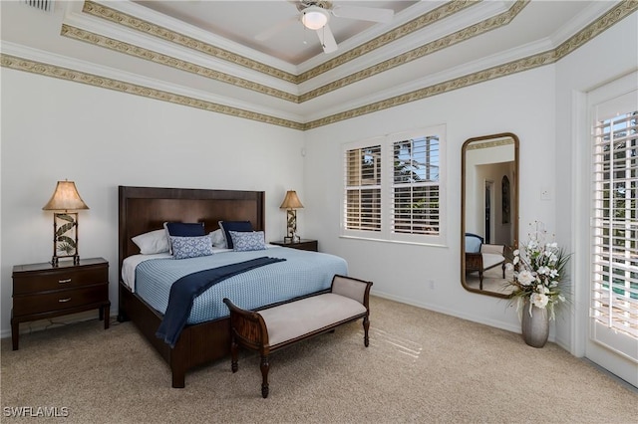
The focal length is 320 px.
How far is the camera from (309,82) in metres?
4.56

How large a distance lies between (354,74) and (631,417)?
13.3ft

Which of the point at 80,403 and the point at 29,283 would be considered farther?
the point at 29,283

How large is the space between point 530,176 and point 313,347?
276cm

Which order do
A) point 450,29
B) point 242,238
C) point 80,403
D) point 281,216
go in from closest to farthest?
point 80,403 < point 450,29 < point 242,238 < point 281,216

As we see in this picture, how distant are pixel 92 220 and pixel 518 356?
466 centimetres

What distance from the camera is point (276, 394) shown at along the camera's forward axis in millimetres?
2238

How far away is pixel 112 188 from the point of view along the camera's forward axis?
3848 millimetres

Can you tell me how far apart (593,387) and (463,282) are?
152 centimetres

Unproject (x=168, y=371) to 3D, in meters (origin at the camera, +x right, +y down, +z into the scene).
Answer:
(-1.21, 1.29, 2.54)

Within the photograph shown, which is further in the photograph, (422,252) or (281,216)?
(281,216)

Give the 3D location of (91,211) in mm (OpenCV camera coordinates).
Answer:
(-2665, -6, 3707)

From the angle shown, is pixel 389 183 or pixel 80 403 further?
pixel 389 183

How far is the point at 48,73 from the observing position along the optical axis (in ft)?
11.3

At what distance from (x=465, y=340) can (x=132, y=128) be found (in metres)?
4.52

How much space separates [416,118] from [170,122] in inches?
130

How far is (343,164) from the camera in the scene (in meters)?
5.15

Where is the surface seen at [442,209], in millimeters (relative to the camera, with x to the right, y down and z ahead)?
(1544, -31, 3973)

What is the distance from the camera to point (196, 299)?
2.39 m

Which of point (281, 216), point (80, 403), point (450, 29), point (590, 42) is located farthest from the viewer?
point (281, 216)

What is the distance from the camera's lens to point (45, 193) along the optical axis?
11.2ft

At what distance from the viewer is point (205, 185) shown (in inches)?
182

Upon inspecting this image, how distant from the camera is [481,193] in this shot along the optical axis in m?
3.58
